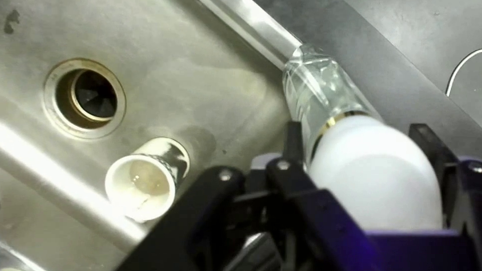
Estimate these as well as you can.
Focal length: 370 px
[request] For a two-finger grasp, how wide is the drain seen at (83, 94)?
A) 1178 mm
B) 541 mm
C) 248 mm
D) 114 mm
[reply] D
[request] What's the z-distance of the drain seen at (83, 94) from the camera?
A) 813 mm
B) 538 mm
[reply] B
